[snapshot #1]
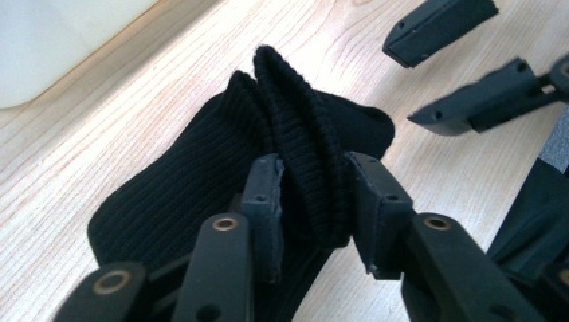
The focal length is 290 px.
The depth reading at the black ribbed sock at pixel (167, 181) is 0.095 m.
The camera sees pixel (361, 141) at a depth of 0.115 m.
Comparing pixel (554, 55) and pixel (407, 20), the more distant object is pixel (554, 55).
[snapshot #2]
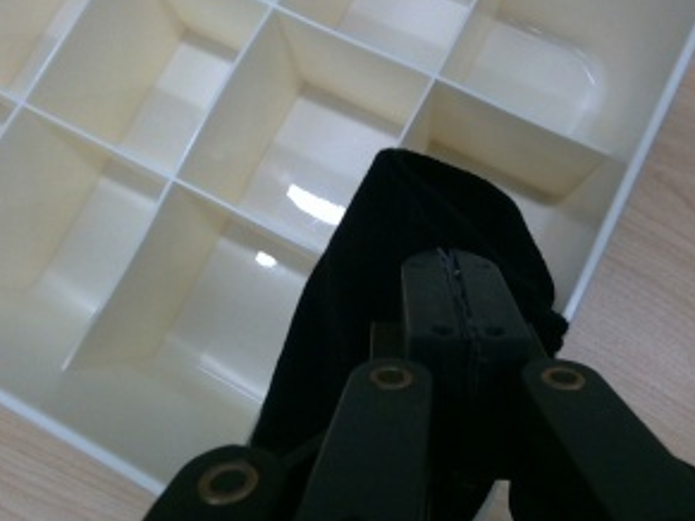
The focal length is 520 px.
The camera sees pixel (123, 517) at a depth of 0.198 m.
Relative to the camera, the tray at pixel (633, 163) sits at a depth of 0.117 m.
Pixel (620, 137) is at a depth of 0.151 m.
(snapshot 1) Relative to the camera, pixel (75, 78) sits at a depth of 0.147 m.
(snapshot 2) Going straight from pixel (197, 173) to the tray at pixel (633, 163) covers 0.129 m.
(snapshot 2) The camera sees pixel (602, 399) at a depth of 0.063 m.
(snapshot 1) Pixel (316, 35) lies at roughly 0.168 m from the camera.
